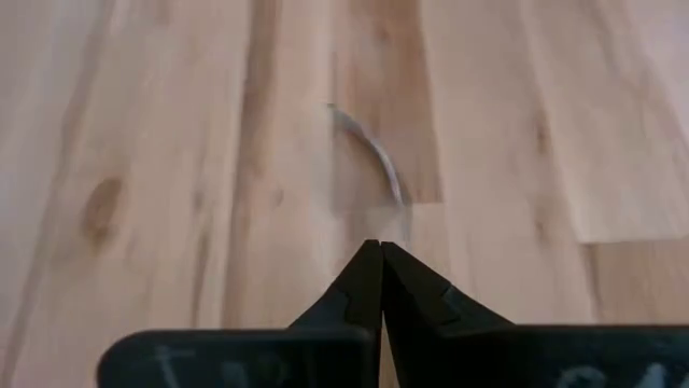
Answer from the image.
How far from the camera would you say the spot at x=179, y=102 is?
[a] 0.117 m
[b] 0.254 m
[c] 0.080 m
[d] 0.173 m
[d] 0.173 m
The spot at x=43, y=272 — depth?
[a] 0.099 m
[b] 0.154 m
[b] 0.154 m
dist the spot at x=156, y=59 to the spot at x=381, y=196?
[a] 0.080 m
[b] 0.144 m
[b] 0.144 m
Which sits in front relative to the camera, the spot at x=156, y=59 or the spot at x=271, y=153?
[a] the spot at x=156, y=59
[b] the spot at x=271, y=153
[b] the spot at x=271, y=153
